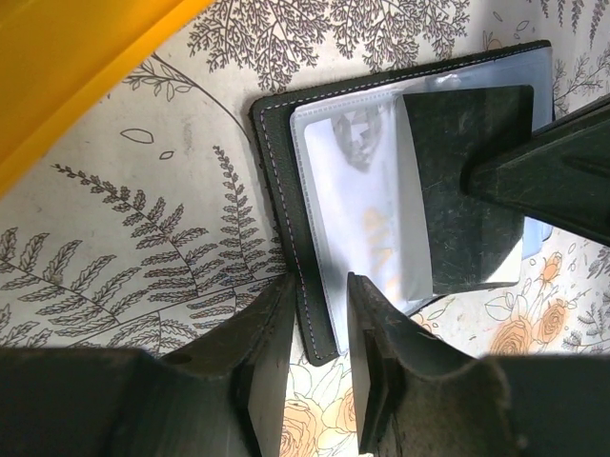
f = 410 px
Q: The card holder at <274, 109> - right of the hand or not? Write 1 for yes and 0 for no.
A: 0
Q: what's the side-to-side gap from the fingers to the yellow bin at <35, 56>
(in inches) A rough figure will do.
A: Around 2 in left.
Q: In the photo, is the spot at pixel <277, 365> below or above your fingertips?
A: In the photo, the spot at pixel <277, 365> is below the fingertips.
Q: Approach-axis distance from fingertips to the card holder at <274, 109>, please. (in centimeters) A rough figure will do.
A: About 3 cm, forward only.
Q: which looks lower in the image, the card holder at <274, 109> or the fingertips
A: The fingertips are lower in the image.
